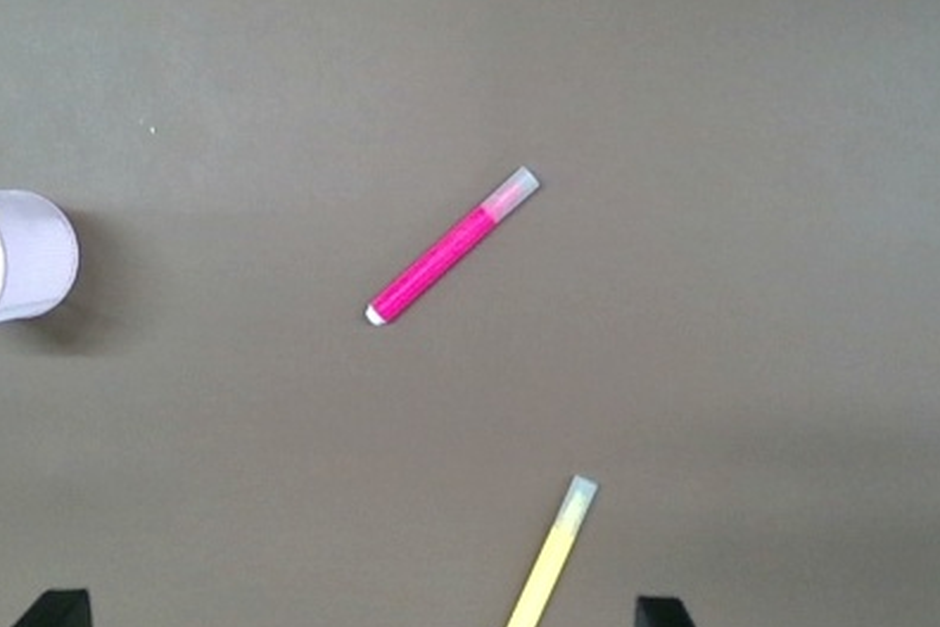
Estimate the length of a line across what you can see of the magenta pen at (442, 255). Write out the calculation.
Real size: about 13.5 cm
Edges: (371, 321), (532, 173)
Size in pixels = sqrt((532 - 371)^2 + (321 - 173)^2) = 219 px
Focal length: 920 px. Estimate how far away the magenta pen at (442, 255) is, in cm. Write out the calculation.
Depth = focal length * real size / size in pixels = 920 * 13.5 / 219 = 56.7 cm
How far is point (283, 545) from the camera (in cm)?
59.7
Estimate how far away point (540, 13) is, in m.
0.56
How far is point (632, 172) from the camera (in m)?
0.56
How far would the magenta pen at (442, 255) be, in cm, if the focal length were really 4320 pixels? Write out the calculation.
Depth = focal length * real size / size in pixels = 4320 * 13.5 / 219 = 266.3 cm
